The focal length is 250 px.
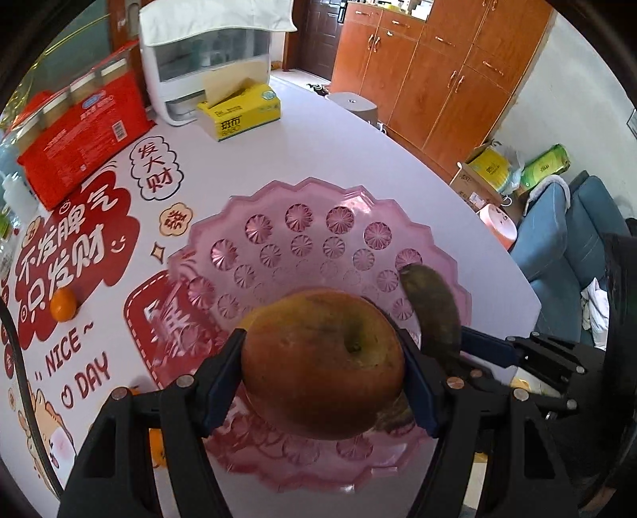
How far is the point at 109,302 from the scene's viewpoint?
0.217m

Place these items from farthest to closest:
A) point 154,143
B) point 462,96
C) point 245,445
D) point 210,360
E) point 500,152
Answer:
point 500,152
point 462,96
point 154,143
point 245,445
point 210,360

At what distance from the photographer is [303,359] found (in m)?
0.074

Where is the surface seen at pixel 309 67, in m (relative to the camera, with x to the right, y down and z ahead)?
(-0.096, -2.489, 2.246)

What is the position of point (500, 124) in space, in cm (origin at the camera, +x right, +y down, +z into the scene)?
(116.5, -92.9, 101.4)

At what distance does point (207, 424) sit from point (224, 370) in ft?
0.078

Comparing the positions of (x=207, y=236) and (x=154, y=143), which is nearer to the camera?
(x=207, y=236)

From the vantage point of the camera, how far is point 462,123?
3.858 ft

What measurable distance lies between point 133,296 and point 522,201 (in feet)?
6.313

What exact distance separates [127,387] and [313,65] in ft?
10.710

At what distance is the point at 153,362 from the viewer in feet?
0.657

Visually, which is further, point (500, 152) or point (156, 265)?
point (500, 152)

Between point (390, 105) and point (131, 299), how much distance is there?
6.458 feet

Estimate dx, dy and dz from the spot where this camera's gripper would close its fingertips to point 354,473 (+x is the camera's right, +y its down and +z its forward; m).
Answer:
(0.027, 0.112, 0.000)

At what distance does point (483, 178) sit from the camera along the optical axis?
1122mm

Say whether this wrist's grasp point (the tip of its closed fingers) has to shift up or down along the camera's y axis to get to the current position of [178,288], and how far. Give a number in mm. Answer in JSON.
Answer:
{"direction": "up", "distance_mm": 20}

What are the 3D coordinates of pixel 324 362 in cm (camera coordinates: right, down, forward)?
(0.2, 2.9, 7.5)

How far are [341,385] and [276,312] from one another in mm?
35

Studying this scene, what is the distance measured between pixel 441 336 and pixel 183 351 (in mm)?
190

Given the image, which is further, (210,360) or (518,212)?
(518,212)

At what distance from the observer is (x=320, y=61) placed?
2.074m

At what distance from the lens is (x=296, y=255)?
0.257 metres

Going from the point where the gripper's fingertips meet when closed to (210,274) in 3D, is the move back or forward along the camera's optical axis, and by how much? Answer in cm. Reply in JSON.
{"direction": "forward", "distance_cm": 7.7}

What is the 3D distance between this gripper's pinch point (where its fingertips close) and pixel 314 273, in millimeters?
135

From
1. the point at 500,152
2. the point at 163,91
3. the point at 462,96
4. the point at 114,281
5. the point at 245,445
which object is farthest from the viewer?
the point at 500,152

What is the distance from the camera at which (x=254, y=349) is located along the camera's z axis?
82mm

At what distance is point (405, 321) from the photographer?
23.5 centimetres
